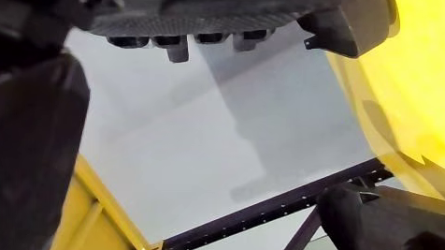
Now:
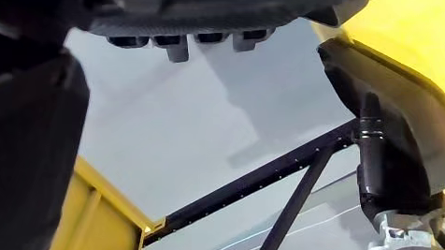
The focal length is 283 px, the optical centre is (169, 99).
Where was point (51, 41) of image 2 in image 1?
on the gripper
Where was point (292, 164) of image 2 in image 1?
[299, 200]
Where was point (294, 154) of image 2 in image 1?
[300, 192]
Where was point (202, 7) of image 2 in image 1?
on the gripper
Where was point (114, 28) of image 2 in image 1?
on the gripper
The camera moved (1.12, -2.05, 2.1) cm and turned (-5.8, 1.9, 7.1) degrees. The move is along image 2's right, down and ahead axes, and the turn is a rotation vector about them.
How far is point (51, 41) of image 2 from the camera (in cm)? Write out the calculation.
In image 1: it moves with the camera, so can't triangulate
Estimated depth: about 5.7 cm
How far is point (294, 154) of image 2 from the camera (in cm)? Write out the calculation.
In image 1: (300, 192)
Lens distortion: small
Without the rotation = (300, 192) rotated by (5.8, -1.9, -7.1) degrees = (294, 145)
Shift in y = 145 - 154 = -9 px, too small to triangulate
Estimated depth: about 67.4 cm
